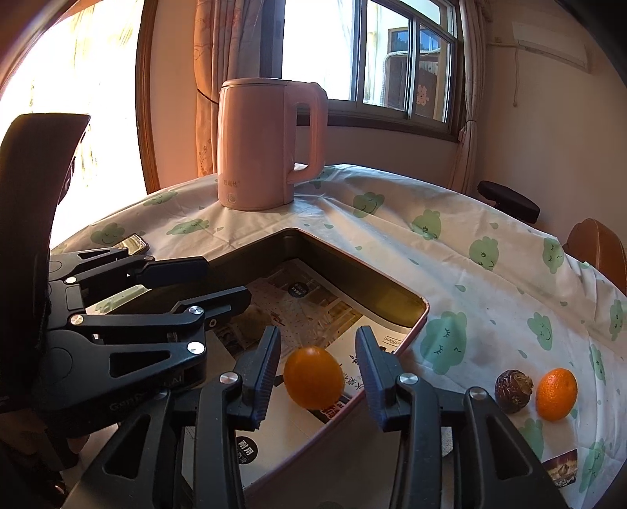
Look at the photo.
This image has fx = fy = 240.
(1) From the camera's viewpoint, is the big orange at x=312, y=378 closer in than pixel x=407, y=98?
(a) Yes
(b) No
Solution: a
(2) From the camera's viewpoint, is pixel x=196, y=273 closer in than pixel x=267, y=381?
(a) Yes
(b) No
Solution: b
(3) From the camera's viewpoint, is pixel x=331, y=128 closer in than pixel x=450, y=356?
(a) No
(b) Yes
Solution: a
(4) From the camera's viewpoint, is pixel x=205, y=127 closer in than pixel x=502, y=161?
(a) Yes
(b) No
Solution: a
